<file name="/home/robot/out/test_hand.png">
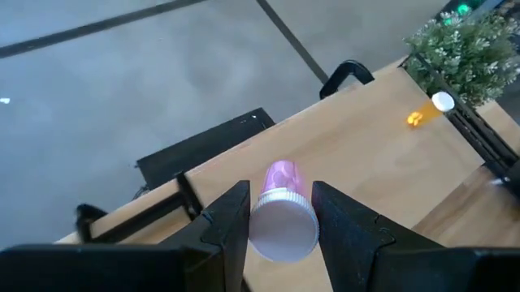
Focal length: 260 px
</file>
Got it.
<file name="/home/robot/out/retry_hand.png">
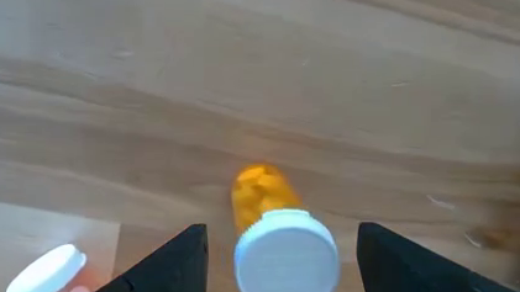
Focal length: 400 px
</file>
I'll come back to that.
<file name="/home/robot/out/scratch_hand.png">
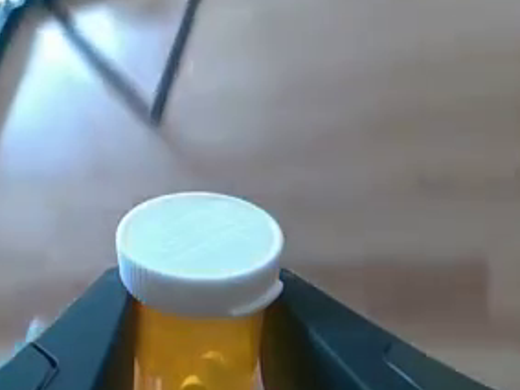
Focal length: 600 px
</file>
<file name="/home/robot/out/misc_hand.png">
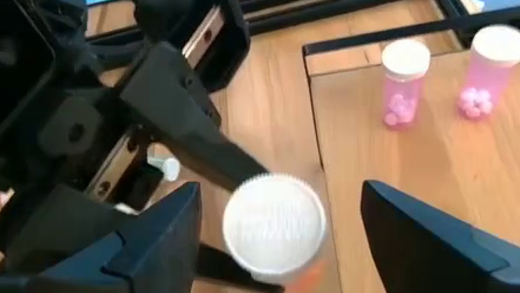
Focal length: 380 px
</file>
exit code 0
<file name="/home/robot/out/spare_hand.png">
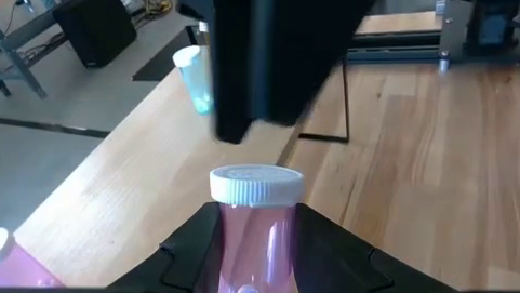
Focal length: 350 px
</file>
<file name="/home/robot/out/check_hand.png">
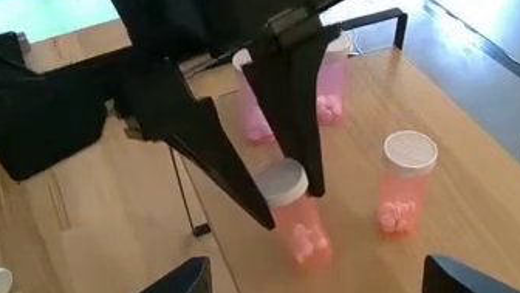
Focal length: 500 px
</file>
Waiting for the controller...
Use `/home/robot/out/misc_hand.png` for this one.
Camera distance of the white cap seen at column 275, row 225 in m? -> 0.10 m from the camera.
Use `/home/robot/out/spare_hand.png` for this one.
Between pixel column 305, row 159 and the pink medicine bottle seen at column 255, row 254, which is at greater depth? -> Pixel column 305, row 159 is the farther one.
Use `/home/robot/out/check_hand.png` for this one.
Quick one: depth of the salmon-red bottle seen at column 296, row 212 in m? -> Looks like 0.24 m.
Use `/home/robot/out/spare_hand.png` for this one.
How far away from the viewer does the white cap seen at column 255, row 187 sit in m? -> Close to 0.10 m.
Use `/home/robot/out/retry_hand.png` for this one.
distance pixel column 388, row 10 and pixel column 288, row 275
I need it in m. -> Just about 0.10 m.
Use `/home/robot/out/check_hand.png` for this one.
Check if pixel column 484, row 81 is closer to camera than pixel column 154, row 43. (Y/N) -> N
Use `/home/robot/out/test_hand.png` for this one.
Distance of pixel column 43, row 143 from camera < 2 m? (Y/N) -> Y
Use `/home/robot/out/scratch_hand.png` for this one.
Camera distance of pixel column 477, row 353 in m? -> I'd say 0.26 m.
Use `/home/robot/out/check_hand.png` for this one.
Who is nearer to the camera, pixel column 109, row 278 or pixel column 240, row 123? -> Pixel column 240, row 123 is the nearer one.
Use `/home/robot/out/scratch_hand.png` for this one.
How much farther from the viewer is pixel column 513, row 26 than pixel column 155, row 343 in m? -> About 0.25 m.
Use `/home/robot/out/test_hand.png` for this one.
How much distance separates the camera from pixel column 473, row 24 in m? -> Roughly 0.43 m.
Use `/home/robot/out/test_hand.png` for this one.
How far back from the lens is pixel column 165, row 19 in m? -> Pixel column 165, row 19 sits about 1.65 m away.
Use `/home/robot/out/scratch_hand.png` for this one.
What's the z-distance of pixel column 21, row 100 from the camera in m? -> It's roughly 0.54 m from the lens.
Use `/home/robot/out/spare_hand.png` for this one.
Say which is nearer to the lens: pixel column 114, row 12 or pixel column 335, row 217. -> I'd say pixel column 335, row 217.
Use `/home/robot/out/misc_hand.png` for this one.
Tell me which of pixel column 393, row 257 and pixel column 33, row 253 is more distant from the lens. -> That's pixel column 33, row 253.
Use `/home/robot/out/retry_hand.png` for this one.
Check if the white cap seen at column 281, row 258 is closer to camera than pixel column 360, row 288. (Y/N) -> Y
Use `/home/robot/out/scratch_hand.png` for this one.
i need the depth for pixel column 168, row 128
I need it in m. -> It's 0.42 m away.
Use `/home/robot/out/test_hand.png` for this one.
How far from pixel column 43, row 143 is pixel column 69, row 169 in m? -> It comes to 0.19 m.
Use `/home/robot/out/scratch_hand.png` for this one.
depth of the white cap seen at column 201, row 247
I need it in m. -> The camera is 0.09 m from the white cap seen at column 201, row 247.
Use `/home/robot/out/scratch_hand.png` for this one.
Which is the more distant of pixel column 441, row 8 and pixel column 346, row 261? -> Pixel column 441, row 8 is deeper.
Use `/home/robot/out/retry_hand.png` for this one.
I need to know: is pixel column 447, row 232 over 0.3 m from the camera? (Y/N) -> N
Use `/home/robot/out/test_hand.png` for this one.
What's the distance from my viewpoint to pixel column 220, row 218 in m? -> 0.07 m, roughly.
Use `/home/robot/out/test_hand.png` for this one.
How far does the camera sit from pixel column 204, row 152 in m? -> It's 0.83 m away.
